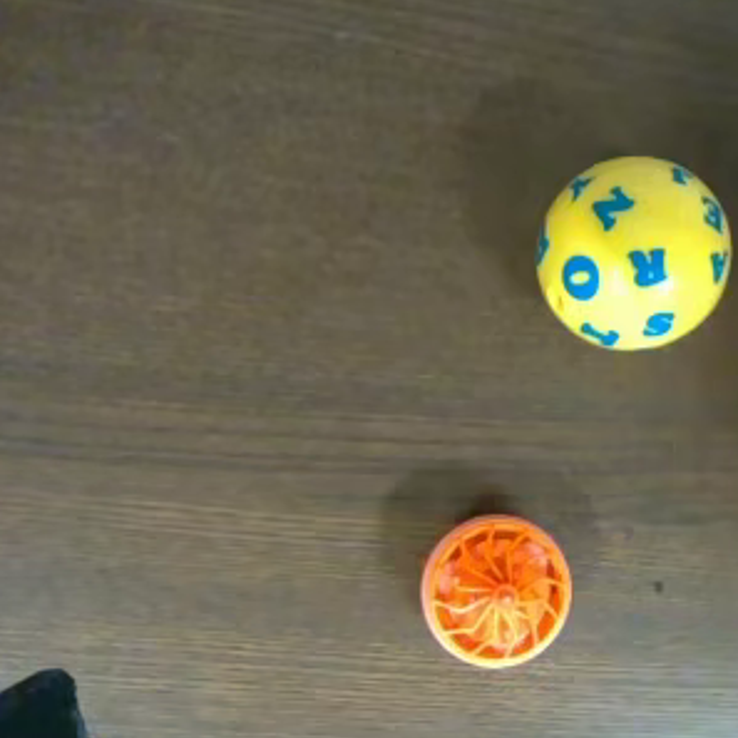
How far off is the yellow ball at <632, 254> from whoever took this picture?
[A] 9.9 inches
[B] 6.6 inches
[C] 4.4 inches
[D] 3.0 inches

[A] 9.9 inches

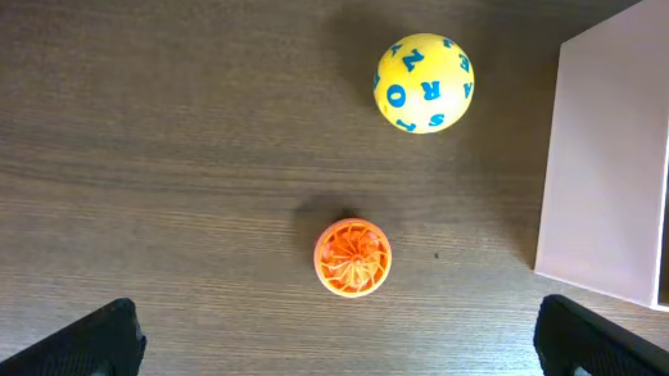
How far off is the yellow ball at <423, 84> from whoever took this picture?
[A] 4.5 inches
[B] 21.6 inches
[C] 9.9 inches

[C] 9.9 inches

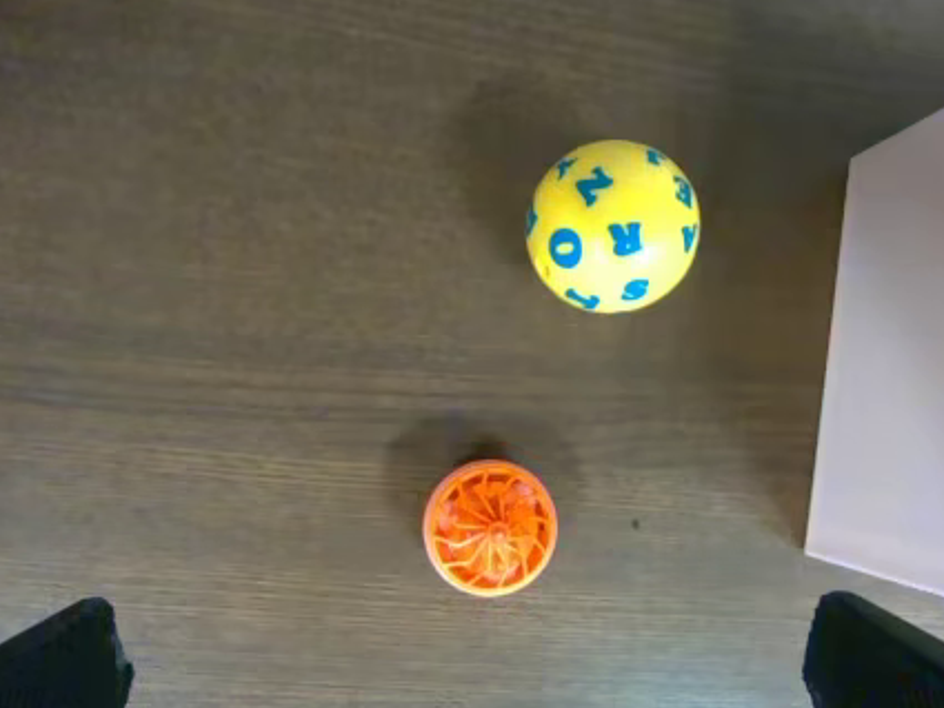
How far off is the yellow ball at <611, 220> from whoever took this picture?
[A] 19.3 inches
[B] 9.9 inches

[B] 9.9 inches

